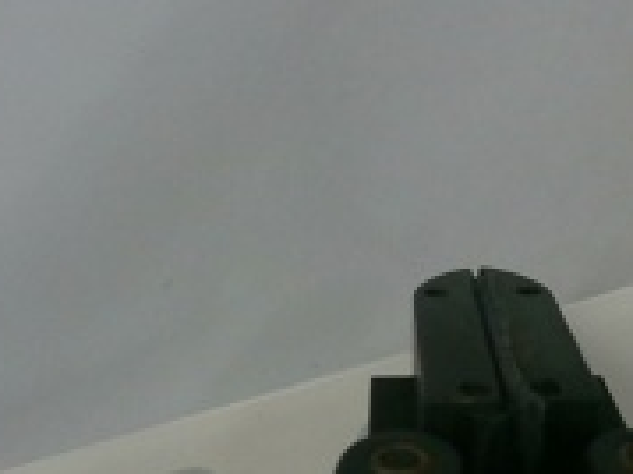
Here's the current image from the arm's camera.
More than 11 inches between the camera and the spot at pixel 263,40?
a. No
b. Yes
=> a
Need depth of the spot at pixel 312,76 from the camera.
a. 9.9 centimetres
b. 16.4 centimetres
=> b
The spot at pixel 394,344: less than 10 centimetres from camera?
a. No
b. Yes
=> a
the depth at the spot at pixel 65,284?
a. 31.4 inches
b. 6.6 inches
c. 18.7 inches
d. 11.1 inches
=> b
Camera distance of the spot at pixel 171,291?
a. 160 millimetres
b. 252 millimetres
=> a
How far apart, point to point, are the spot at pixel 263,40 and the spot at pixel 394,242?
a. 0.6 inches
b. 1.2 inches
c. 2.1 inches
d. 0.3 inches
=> c
